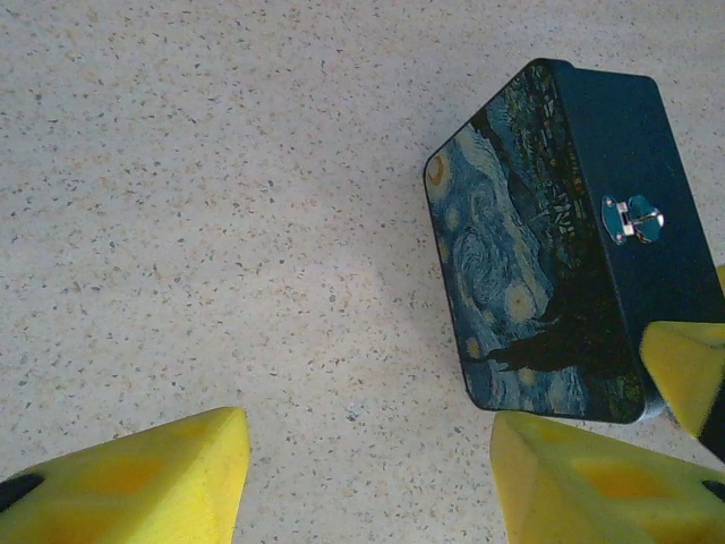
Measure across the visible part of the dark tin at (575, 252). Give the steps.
Actual size ≈ 17.2 cm
Endpoints: (536, 61), (611, 420)
Size in the image = √((611 − 536)² + (420 − 61)²) = 367 px
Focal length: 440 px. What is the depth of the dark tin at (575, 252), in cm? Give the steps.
Depth = focal length × actual size / size in the image = 440 × 17.2 / 367 = 20.6 cm
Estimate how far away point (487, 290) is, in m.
0.26
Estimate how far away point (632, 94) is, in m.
0.22
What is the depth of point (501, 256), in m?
0.25
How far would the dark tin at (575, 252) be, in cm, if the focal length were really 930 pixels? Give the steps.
Depth = focal length × actual size / size in the image = 930 × 17.2 / 367 = 43.6 cm
